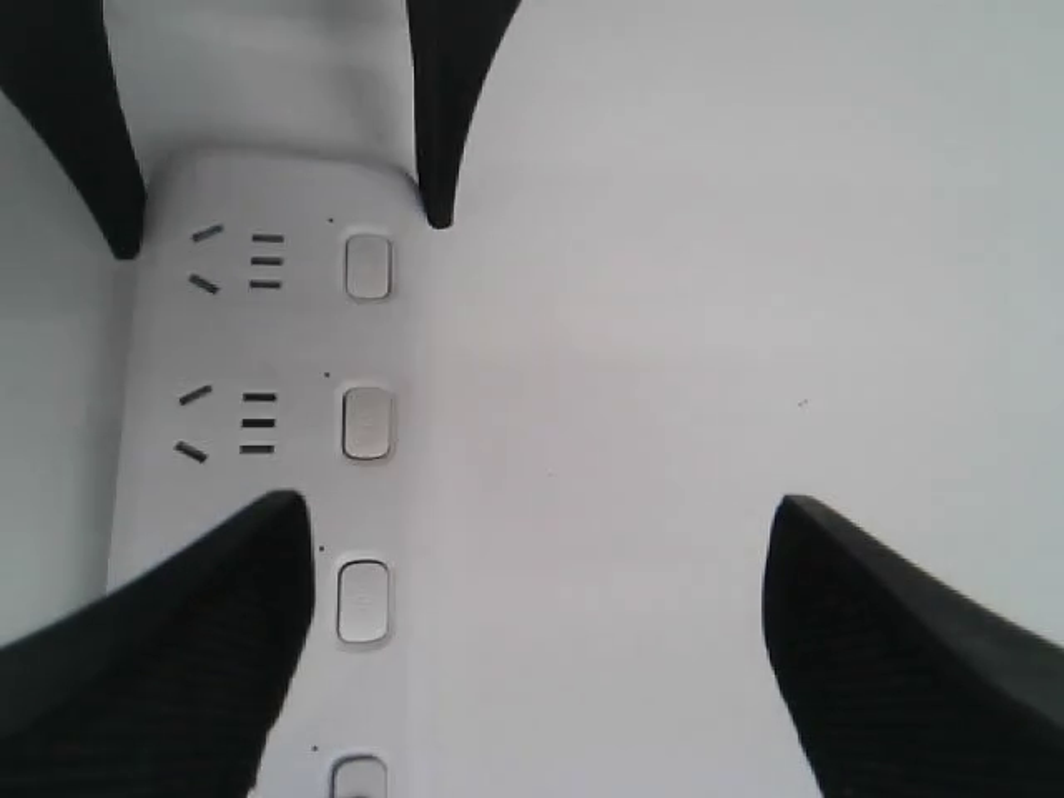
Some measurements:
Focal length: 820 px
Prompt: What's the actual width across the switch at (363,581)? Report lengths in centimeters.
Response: 1.2 centimeters

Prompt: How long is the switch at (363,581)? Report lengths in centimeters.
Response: 1.9 centimeters

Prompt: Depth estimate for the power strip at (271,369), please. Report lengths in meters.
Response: 0.204 meters

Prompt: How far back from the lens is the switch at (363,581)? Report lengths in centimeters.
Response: 19.6 centimeters

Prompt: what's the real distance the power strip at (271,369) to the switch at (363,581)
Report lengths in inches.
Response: 2.2 inches

